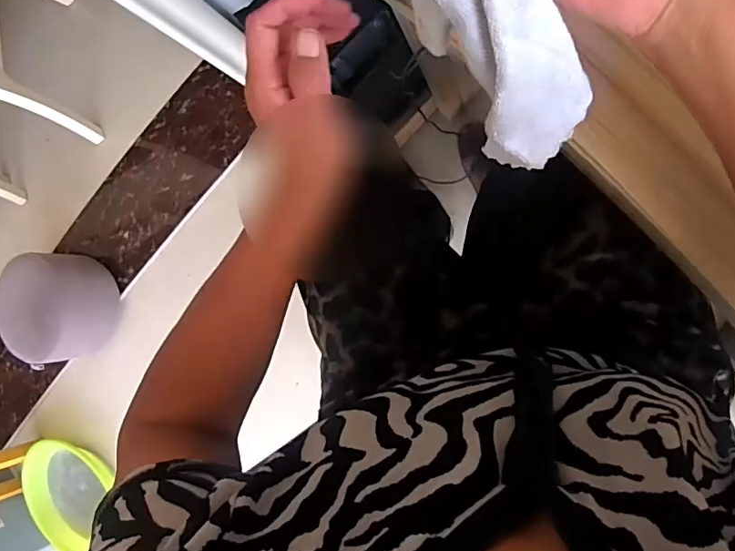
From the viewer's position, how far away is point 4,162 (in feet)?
4.784

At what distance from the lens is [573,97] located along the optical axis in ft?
0.851

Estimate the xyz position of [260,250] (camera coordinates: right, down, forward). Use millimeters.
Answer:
(-71, -16, 368)

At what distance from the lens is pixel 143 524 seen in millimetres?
263

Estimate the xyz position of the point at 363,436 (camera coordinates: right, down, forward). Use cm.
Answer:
(-0.2, 9.1, 31.0)

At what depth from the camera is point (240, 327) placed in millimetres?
387

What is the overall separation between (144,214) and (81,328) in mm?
333

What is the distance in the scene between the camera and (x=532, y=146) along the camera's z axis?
0.286 m

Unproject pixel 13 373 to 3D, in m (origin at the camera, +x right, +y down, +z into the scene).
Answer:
(-1.083, 0.339, 1.477)

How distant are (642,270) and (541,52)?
378 millimetres

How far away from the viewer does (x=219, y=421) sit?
1.334 feet

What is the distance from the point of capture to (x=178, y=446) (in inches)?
15.65

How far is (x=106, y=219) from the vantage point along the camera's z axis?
53.06 inches

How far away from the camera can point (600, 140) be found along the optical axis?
360mm

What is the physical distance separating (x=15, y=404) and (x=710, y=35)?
1.853 metres
